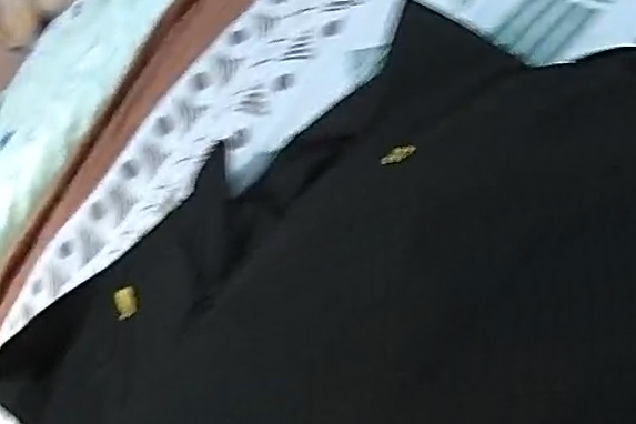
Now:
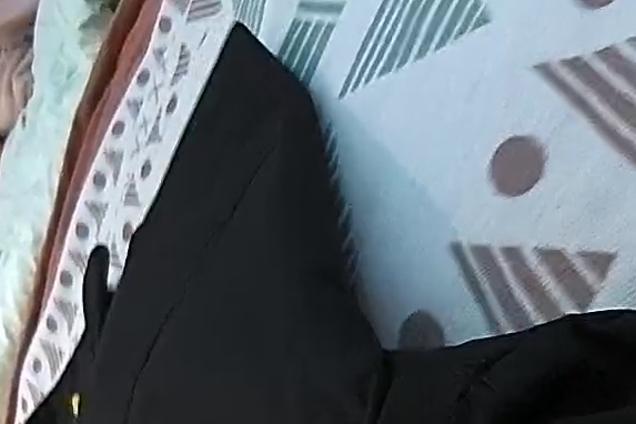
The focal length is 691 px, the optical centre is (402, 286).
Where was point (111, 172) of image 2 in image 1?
[218, 77]
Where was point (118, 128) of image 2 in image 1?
[236, 37]
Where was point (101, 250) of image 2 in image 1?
[221, 146]
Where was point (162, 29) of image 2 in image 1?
out of view
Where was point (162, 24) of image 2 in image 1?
out of view
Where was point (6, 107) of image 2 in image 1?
out of view
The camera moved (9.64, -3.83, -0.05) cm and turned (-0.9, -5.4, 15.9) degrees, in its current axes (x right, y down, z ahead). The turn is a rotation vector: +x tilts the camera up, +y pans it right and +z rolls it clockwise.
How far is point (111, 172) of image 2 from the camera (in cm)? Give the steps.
In image 1: (218, 77)
Lens distortion: too large to triangulate
Depth ~ 49.3 cm
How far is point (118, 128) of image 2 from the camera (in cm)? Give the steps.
In image 1: (236, 37)
Lens distortion: too large to triangulate
Depth ~ 50.3 cm
